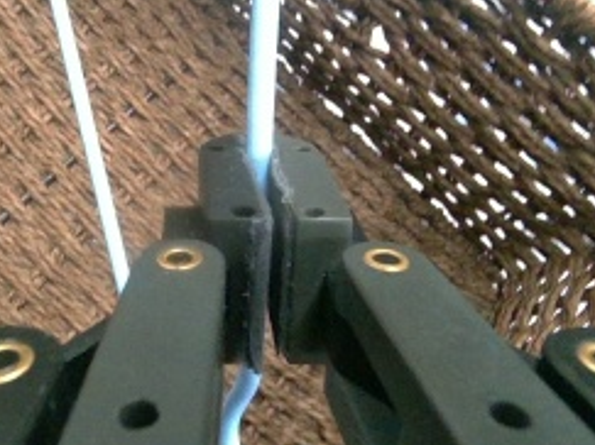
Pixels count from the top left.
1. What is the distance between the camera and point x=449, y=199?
Approx. 26.3 cm
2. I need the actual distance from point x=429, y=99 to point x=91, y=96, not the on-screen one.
Approx. 14.4 cm
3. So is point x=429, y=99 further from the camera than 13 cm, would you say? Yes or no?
Yes
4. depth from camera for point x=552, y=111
Approx. 20.9 cm
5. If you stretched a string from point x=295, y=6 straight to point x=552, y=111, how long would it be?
Approx. 11.1 cm
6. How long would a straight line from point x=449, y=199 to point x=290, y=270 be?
Approx. 18.8 cm
